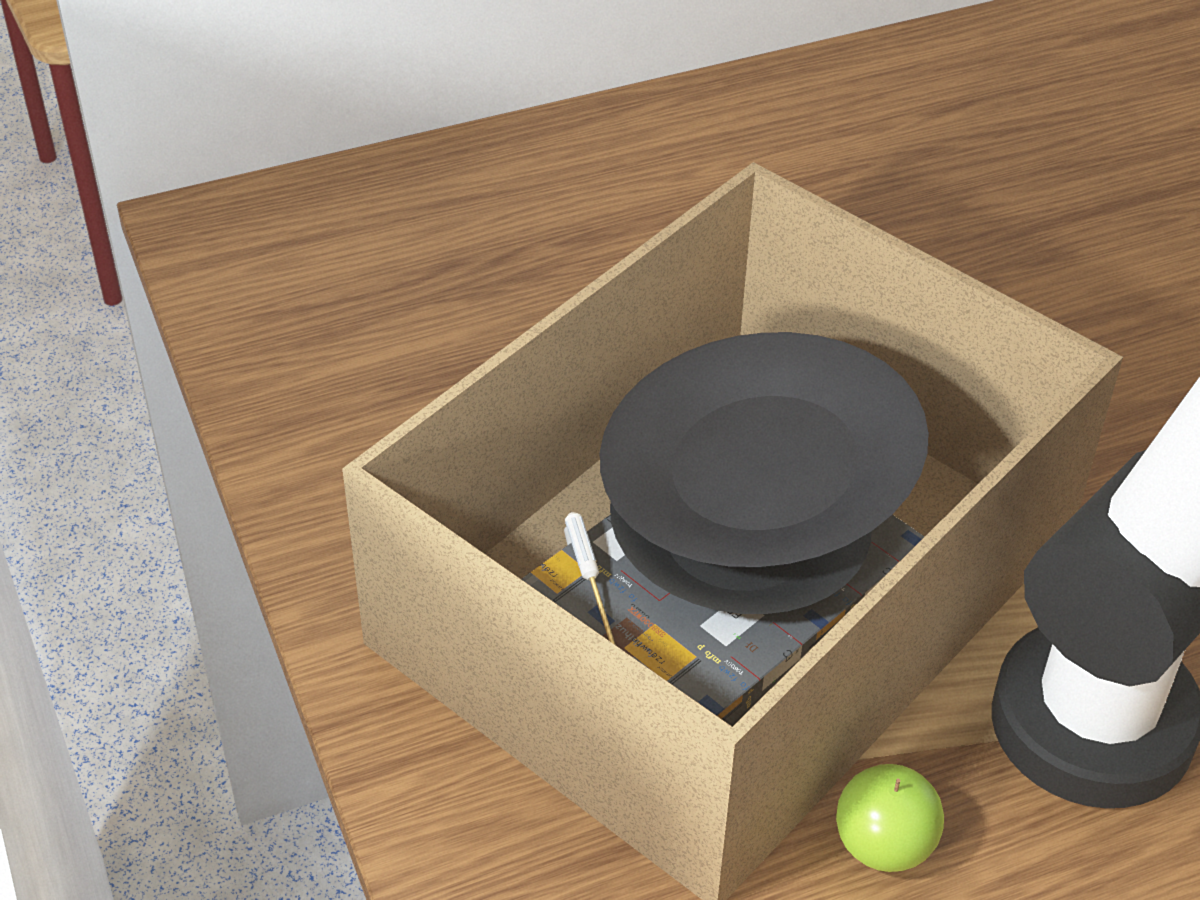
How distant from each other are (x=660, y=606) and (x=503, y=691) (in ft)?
0.384

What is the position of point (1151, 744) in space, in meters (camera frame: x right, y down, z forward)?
(0.340, 0.182, 1.184)

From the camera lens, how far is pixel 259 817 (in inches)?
89.06

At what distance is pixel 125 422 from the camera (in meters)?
2.715

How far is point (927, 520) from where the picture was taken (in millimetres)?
1353

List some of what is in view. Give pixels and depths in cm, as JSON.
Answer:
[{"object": "screwdriver", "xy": [586, 560], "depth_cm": 121.0}]

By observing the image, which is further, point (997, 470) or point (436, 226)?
point (436, 226)

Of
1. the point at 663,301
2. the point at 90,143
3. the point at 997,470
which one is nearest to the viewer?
the point at 997,470

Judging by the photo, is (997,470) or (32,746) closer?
(997,470)

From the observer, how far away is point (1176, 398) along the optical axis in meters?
1.445

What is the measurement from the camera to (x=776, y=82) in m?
1.717

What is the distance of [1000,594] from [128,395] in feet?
5.755

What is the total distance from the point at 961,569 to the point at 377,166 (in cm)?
68.1

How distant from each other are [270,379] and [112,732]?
104.6cm

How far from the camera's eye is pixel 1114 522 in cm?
107.9

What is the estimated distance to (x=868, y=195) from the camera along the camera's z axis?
1.608 metres

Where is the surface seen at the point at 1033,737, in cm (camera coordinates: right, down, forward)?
(26.8, 17.8, 118.6)

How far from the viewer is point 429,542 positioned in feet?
3.699
